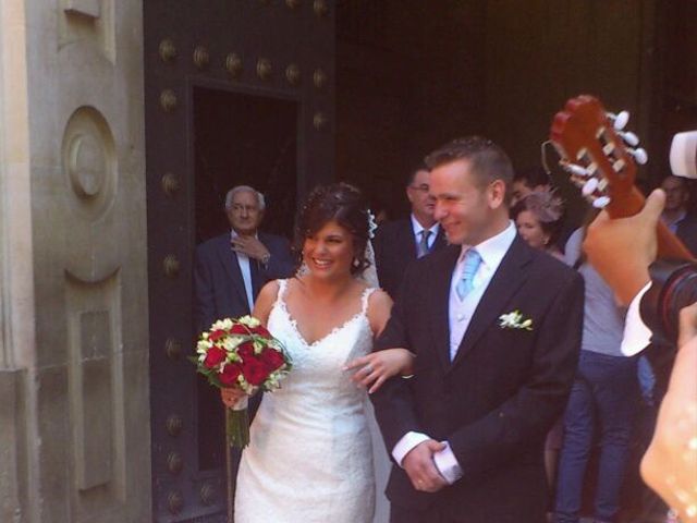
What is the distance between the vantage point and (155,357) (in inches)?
214

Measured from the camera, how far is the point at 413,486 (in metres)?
3.36

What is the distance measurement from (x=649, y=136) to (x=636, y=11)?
954 millimetres

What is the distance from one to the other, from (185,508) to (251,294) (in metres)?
1.13

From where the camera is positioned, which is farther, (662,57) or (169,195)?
(662,57)

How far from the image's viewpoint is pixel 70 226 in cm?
480

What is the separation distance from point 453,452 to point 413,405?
25 centimetres

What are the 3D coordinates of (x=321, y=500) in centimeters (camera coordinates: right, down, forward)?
(-10, 85, 392)

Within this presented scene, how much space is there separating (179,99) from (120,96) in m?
0.46

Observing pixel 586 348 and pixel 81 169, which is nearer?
pixel 81 169

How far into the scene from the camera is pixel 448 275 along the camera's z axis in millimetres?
3457

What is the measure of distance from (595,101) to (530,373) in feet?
3.58

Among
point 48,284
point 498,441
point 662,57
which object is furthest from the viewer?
point 662,57

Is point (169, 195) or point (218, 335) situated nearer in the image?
point (218, 335)

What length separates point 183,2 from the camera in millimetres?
5441

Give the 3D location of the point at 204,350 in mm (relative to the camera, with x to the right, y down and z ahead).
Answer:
(-507, 312, 3867)

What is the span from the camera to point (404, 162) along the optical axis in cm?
962

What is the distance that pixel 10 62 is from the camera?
4566 mm

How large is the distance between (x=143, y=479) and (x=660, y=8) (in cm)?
528

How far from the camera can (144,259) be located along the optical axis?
5223 millimetres

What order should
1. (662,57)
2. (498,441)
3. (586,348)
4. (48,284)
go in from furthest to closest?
(662,57) > (586,348) > (48,284) > (498,441)

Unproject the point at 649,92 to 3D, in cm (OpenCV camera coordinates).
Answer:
(223, -125, 814)

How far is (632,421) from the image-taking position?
19.2ft
